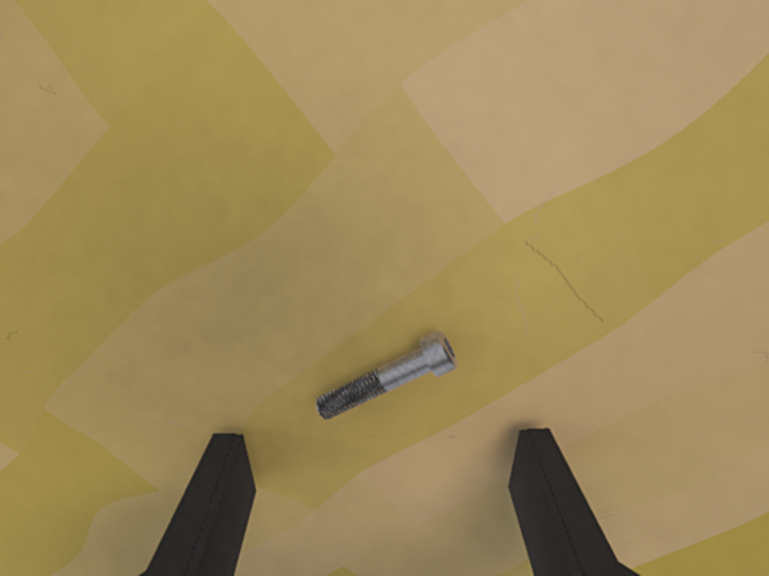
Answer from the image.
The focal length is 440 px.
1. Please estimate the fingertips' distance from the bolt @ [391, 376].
Approximately 3.1 cm
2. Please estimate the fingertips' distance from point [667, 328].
Approximately 7.6 cm
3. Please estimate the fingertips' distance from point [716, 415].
Approximately 8.9 cm
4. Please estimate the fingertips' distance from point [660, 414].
Approximately 7.4 cm
